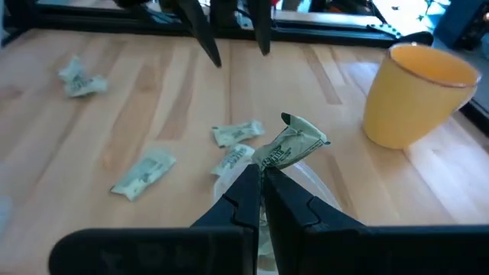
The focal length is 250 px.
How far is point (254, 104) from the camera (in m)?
0.35
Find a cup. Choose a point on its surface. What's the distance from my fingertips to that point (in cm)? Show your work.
Where the fingertips would meet: pixel (266, 179), depth ~ 10.9 cm
Cup: pixel (423, 87), depth ~ 23.2 cm
Ahead = object depth - fingertip depth = 23.2 - 10.9 = 12.3 cm
Right of the fingertips ~ 16.1 cm
Down from the fingertips ~ -6.5 cm
Total distance = sqrt(ahead**2 + right**2 + down**2) = sqrt(12.3**2 + 16.1**2 + (-6.5)**2) = 21.3 cm
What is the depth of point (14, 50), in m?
0.40
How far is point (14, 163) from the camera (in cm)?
24.9
